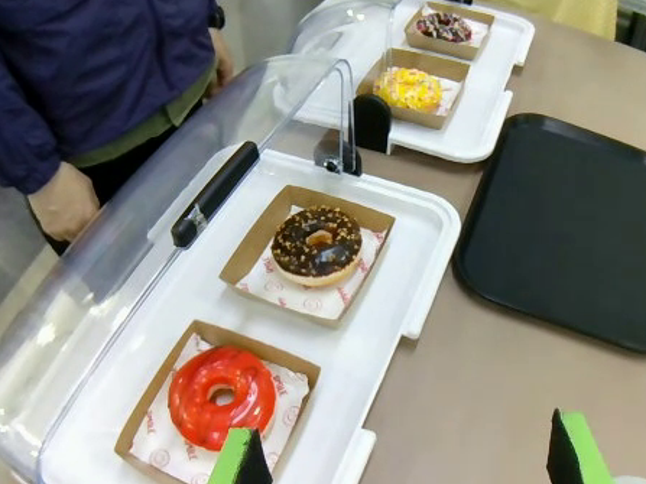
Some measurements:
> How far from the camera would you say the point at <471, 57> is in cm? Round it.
80 cm.
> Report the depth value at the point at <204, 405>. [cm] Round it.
41 cm.
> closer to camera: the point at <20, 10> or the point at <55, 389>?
The point at <55, 389>.
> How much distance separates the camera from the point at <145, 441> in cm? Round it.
41 cm.
